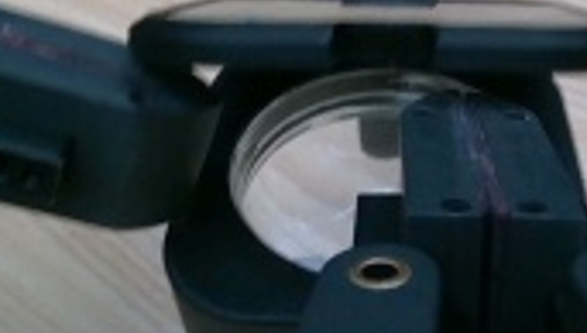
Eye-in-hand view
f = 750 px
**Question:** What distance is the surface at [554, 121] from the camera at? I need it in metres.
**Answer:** 0.133 m

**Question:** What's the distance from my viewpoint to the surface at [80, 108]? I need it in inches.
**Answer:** 4.2 in

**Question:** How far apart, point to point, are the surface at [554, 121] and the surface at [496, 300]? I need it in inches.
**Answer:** 2.6 in

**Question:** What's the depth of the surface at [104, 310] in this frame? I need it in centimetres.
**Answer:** 22.1 cm

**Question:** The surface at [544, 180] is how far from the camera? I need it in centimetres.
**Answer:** 8.2 cm

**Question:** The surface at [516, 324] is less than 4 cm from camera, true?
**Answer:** No

